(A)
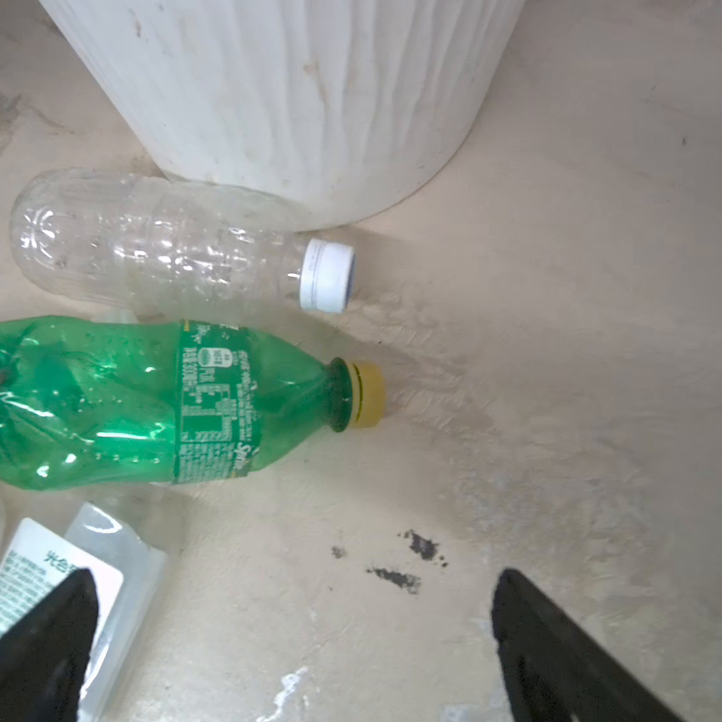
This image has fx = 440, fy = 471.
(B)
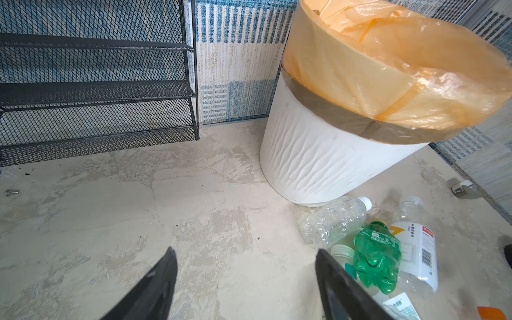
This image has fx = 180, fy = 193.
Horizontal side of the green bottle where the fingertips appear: left
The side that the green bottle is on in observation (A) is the left.
